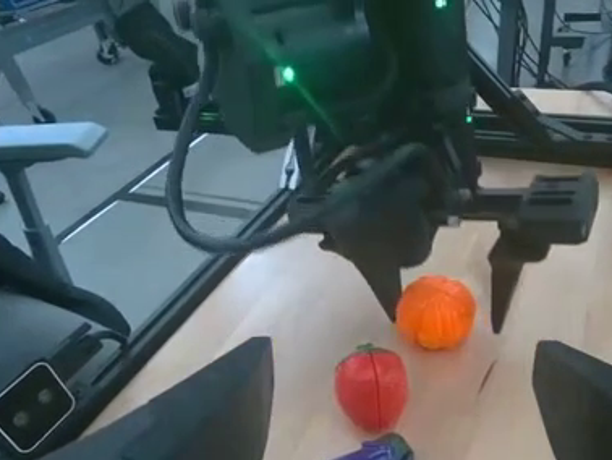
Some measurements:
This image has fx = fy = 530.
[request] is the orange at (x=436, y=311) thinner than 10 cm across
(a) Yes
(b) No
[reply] a
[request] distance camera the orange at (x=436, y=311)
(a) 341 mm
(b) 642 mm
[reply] a
